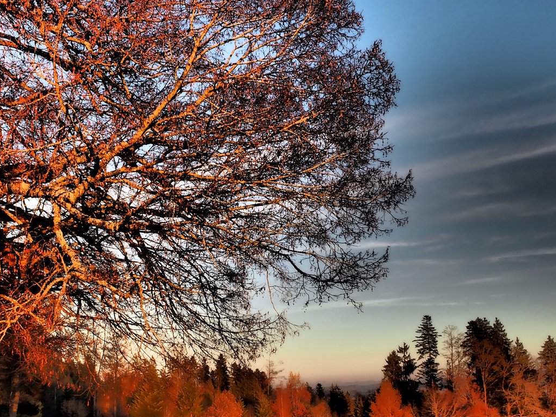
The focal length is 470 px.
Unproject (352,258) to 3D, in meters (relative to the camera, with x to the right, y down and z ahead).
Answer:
(1.21, 0.84, 7.79)

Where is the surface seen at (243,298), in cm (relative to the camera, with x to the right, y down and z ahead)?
(-60, 155, 788)

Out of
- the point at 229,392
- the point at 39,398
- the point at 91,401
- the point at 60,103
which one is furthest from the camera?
the point at 229,392

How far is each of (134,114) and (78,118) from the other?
83 cm

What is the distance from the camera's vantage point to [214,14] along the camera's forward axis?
22.3 feet

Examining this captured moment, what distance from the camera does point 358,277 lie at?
25.5ft

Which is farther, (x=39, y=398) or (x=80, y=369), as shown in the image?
(x=39, y=398)

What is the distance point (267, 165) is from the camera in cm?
695

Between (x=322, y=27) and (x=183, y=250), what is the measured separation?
4.19 m

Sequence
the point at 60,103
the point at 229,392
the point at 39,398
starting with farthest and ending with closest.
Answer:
the point at 229,392, the point at 39,398, the point at 60,103

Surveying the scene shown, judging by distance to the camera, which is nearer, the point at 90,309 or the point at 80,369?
the point at 80,369

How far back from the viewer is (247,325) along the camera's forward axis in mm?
7658

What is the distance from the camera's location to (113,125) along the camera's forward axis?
6.62 meters

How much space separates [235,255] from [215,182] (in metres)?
1.29

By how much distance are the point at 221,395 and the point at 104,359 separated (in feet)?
148

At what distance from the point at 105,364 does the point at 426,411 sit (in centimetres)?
4727

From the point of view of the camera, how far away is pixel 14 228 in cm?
725

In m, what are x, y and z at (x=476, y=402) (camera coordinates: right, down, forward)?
(19.27, 19.06, 46.44)

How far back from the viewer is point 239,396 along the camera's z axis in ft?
178

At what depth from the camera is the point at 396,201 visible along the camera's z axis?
26.3ft

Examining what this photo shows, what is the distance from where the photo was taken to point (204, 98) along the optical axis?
6432 millimetres

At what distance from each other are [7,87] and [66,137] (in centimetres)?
128

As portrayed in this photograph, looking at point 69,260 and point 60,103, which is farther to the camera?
point 69,260
